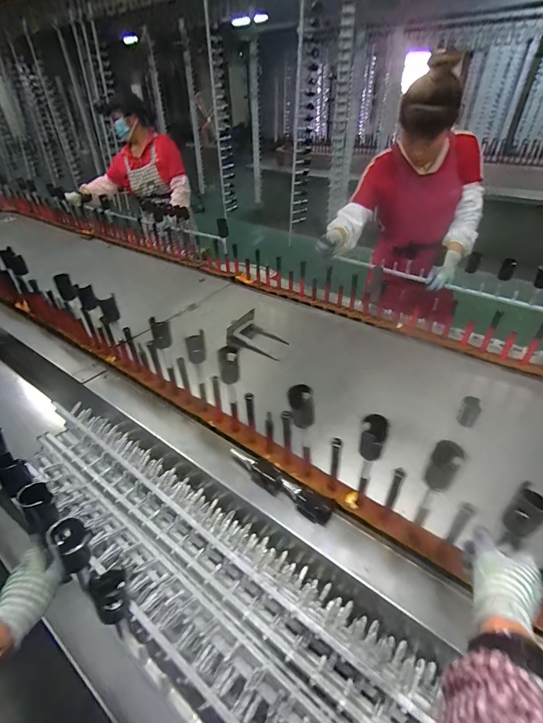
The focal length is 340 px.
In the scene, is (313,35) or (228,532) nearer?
(228,532)

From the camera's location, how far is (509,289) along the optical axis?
46.78 inches

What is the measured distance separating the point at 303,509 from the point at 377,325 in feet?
2.309

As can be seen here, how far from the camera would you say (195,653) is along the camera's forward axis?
57.1 centimetres

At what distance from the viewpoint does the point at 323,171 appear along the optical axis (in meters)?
2.370

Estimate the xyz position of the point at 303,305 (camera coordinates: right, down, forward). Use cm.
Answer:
(11.9, -20.7, 126.1)

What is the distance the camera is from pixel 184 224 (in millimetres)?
1983

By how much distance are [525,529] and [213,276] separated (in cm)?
130.1

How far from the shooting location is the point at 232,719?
50.4cm

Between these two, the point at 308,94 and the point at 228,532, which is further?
the point at 308,94

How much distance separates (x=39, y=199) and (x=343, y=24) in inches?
72.70

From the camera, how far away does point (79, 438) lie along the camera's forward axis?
898mm

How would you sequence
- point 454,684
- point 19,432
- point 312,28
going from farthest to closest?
point 312,28 → point 19,432 → point 454,684

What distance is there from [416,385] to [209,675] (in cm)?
79.4

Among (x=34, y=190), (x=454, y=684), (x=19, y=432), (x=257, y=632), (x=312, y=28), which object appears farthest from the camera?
(x=312, y=28)

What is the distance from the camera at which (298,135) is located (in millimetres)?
2155

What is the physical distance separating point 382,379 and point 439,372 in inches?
6.35

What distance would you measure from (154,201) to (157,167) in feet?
0.628

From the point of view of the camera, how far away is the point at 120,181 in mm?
2089

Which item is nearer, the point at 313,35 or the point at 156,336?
the point at 156,336

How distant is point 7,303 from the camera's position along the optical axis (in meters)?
1.256

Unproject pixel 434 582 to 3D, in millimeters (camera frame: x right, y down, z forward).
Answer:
(282, 383, 591)

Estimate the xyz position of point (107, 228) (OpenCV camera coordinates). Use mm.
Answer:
(-941, -765, 1957)
